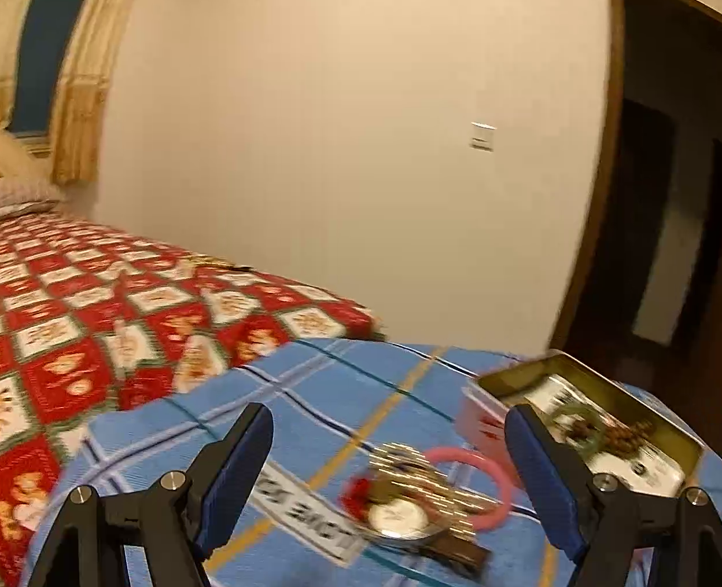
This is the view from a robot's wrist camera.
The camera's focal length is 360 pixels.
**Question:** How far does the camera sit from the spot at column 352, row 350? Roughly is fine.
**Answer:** 35 cm or so.

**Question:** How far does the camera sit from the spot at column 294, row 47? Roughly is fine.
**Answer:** 133 cm or so.

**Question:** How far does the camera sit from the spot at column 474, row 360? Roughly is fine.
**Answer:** 38 cm or so.

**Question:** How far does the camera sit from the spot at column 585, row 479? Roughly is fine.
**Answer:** 6 cm or so.

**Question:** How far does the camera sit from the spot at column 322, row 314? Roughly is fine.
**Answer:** 49 cm or so.

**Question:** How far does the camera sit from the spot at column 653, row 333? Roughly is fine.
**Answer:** 231 cm or so.

